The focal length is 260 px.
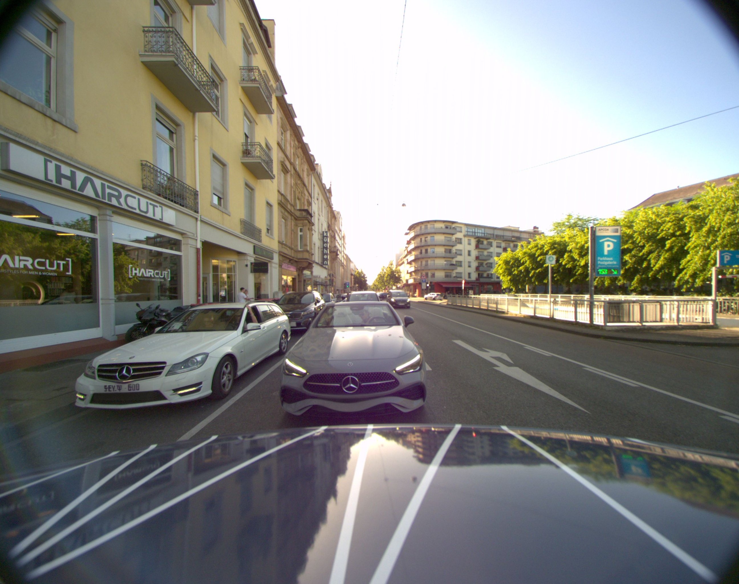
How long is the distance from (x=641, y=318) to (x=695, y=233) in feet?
37.9

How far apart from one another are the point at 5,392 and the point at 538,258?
35.9 meters

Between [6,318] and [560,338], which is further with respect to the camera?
[560,338]

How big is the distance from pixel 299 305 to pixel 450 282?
54128 mm

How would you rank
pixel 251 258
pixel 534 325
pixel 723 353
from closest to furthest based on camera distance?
pixel 723 353 → pixel 534 325 → pixel 251 258

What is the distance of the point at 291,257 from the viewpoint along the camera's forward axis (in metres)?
21.6

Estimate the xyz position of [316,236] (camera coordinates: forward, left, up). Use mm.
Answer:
(32785, 6876, 7335)

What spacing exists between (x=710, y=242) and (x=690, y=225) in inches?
90.5

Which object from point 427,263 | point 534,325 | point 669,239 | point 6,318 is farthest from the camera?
point 427,263

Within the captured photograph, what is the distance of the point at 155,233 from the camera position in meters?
8.41

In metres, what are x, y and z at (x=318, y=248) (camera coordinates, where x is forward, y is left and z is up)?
(34.02, 6.90, 6.12)

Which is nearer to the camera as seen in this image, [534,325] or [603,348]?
[603,348]

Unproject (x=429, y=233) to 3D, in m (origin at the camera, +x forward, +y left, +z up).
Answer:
(61.14, -13.88, 14.43)

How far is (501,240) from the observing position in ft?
228

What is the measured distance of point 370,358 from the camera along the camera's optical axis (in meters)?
3.20

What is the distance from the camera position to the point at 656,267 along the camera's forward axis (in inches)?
679

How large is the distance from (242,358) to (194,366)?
1.03 metres

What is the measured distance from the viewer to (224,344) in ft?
14.1

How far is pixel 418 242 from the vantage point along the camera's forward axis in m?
61.7

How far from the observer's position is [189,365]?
355 centimetres

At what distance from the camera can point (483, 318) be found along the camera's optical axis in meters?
15.6

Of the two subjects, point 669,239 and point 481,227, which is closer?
point 669,239

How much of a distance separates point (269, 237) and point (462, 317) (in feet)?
44.7
